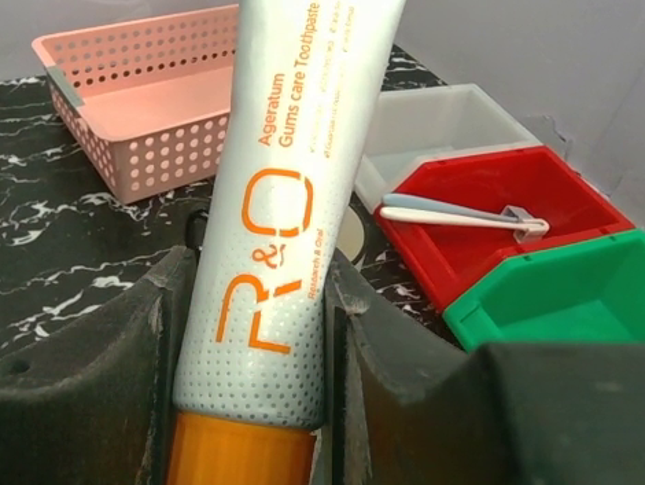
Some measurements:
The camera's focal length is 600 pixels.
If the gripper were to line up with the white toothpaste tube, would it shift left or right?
Right!
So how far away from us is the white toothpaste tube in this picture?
13.7 centimetres, roughly.
